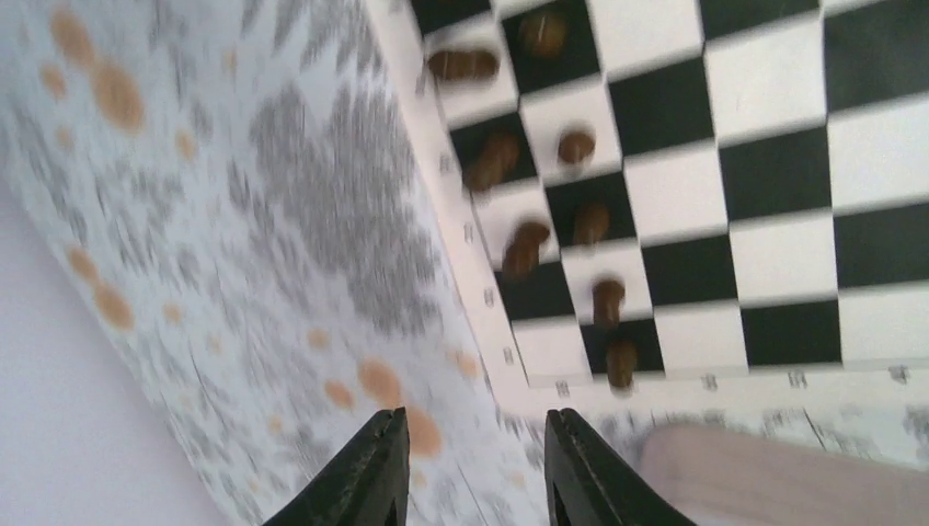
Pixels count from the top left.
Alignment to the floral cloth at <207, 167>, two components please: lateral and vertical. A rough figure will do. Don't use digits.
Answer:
Left: one hundred sixty-three millimetres, up: two millimetres.
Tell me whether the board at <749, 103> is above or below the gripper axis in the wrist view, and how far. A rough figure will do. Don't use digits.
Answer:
Up: fifty millimetres.
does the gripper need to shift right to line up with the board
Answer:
Yes.
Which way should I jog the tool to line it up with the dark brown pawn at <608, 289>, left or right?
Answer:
Right.
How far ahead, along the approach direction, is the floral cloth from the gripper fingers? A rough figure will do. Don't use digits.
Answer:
Two hundred eleven millimetres.
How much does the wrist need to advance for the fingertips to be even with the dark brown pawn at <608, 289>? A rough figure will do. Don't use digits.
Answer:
One hundred twenty-five millimetres.
